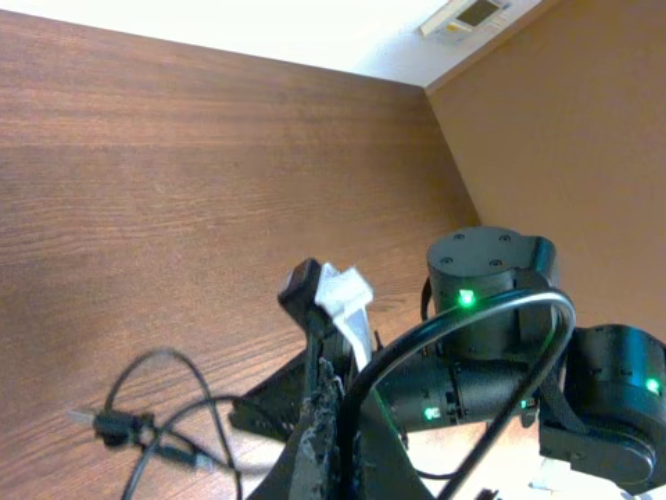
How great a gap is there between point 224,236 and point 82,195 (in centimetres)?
14.8

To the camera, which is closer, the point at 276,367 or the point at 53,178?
the point at 53,178

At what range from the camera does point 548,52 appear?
2.813 feet

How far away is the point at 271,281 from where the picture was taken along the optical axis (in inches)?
21.67

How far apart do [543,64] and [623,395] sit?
822mm

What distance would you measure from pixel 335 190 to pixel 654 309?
2.052ft

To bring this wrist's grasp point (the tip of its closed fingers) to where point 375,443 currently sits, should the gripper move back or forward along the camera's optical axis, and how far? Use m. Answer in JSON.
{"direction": "back", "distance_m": 0.027}

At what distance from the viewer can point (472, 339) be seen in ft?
0.826

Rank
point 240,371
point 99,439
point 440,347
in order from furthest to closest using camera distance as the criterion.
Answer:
point 240,371 > point 99,439 > point 440,347

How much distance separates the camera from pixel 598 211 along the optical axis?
831 mm

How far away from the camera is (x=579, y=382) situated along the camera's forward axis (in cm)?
24.5

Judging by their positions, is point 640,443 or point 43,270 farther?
point 43,270

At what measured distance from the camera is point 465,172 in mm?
995

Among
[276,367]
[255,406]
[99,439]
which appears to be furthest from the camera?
[276,367]

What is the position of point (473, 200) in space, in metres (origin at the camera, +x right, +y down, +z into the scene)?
(0.315, -0.110, 0.991)

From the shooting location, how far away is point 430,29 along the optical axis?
771 mm

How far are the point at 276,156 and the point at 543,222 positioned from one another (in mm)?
581

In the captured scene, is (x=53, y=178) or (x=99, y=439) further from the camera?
(x=53, y=178)

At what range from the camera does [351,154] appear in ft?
2.461

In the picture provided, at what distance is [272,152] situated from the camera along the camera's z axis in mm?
627

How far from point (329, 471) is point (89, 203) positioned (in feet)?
1.466

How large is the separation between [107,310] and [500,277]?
34.8cm

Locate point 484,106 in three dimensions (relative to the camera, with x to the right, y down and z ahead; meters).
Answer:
(0.327, -0.309, 0.952)

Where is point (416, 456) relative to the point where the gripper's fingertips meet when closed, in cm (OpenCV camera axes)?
(11.1, 24.8, 51.3)

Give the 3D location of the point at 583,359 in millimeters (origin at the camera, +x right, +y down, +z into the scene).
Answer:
(147, 64, 255)

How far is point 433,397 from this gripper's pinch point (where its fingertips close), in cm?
19.8

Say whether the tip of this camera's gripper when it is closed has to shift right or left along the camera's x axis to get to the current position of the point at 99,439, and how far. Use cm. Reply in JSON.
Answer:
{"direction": "left", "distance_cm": 19.5}
